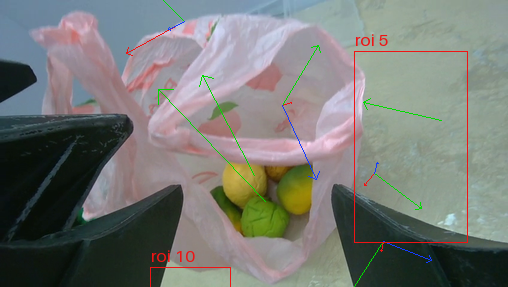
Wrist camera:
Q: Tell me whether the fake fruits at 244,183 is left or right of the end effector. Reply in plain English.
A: Looks like left.
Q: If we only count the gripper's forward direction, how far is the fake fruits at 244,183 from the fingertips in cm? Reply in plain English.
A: The fake fruits at 244,183 is 14.6 cm ahead.
